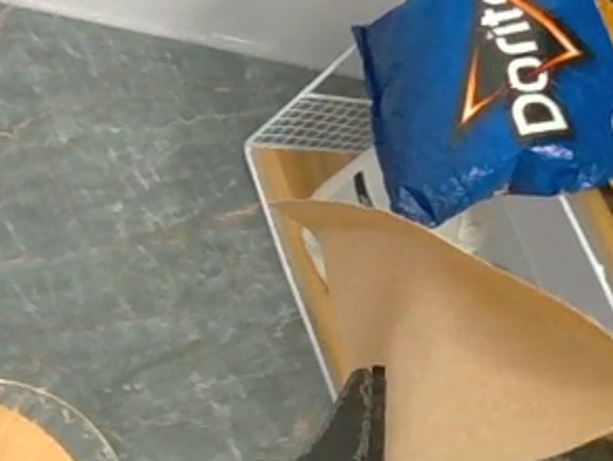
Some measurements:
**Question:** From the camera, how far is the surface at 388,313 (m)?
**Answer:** About 0.140 m

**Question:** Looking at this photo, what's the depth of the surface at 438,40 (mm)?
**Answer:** About 558 mm

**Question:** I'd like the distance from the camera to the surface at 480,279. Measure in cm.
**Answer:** About 12.7 cm

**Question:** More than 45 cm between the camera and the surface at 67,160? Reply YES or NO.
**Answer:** YES

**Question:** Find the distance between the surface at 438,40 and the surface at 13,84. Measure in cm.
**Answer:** About 29.1 cm

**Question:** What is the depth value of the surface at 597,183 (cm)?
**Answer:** About 53.0 cm

